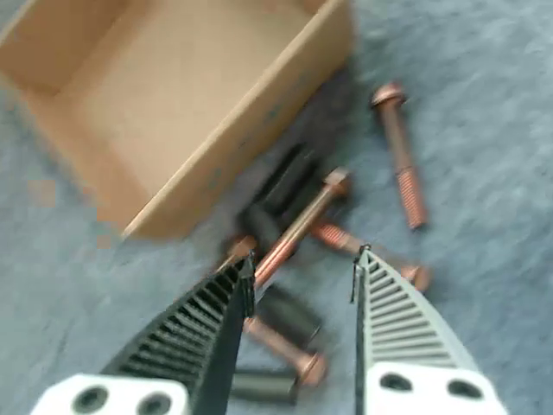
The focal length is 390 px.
> camera to the bolts at x=294, y=228 distance pls
Answer in centimeters. Roughly is fine. Just the number.
20
> Depth-wise, which is further back, pixel x=407, y=159 or pixel x=66, y=28?
pixel x=66, y=28
> Pixel x=422, y=54 or pixel x=47, y=148, which one's closer?
pixel x=422, y=54
> Can you see whether pixel x=12, y=180 or pixel x=247, y=390 is farther from the camera?
pixel x=12, y=180
> Guess how far pixel x=375, y=360 is from the lens. Answer in centimeters. Roughly is fine. Just the number.
8
